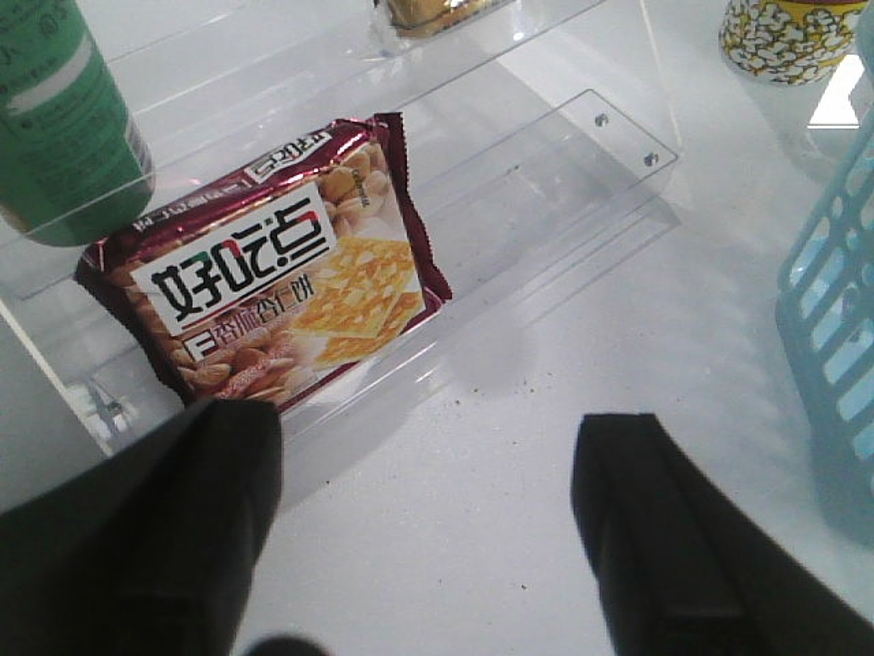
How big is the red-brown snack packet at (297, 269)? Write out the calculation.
Real size ~ 13.6 cm
Edge pixels: (144, 348), (415, 210)
Size in pixels = sqrt((415 - 144)**2 + (348 - 210)**2) = 304 px
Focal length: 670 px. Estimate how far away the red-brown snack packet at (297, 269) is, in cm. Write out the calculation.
Distance = focal length * real size / size in pixels = 670 * 13.6 / 304 = 30.0 cm
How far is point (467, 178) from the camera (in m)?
0.447
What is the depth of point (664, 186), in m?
0.443
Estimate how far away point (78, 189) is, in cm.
26.3
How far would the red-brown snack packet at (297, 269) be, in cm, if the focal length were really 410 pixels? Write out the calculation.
Distance = focal length * real size / size in pixels = 410 * 13.6 / 304 = 18.3 cm
